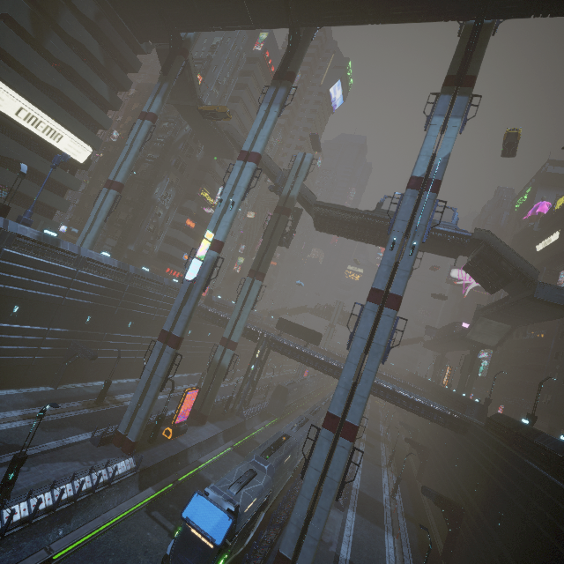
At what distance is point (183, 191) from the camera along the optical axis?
52312mm

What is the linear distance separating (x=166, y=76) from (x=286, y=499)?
1807 inches

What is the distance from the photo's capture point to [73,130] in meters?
33.5

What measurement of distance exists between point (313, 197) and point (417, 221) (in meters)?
19.0

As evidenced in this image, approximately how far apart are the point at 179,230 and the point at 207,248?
1174 inches

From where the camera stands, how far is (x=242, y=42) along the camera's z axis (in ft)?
172

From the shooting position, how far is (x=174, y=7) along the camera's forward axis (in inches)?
1181

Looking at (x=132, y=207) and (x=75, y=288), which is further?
(x=132, y=207)

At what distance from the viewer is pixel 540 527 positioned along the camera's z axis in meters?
16.4

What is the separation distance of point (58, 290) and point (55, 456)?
46.1 feet

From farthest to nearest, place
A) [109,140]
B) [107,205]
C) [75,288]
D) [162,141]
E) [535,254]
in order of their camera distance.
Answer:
[535,254], [109,140], [162,141], [107,205], [75,288]

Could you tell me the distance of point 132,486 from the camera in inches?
819

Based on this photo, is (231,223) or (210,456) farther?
(210,456)

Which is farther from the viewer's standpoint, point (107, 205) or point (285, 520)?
point (107, 205)

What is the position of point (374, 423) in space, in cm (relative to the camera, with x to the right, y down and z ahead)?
(2174, 3339, 6656)

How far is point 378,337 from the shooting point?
62.6 feet

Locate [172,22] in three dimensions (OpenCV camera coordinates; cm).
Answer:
(-1238, -2929, 3183)

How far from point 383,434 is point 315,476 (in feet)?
165

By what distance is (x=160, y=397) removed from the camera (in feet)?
117

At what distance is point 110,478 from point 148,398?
18.5ft

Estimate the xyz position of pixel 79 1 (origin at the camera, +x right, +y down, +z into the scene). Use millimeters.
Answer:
(-21818, -30279, 30422)

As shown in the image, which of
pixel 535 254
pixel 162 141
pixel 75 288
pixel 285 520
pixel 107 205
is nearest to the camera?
pixel 285 520

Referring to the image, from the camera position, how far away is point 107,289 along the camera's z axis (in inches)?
1212
